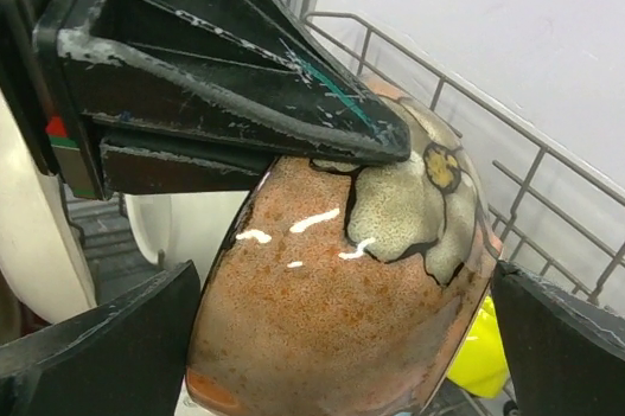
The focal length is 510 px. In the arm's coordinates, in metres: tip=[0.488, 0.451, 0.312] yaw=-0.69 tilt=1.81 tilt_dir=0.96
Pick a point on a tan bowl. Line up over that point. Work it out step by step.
Tan bowl: at (348, 283)
Spot straight below the gripper: (345, 272)
Gap right in the image ≈ -0.003 m
Gap up in the image ≈ -0.019 m
Image right, in the arm's axes = (cos(yaw), sin(yaw)) = (cos(-0.69), sin(-0.69)) = (0.771, -0.637)
Image up, in the arm's axes = (-sin(yaw), cos(yaw)) = (0.637, 0.771)
Move = gap right * image right + gap up * image up = -0.003 * (0.771, -0.637) + (-0.019) * (0.637, 0.771) = (-0.014, -0.013) m
New position = tip + move = (0.488, 0.451) + (-0.014, -0.013) = (0.474, 0.438) m
Length of the move = sqrt((-0.014)^2 + (-0.013)^2) = 0.019 m
Lined up before moving (within 0.02 m)? 0.019 < 0.02, so yes
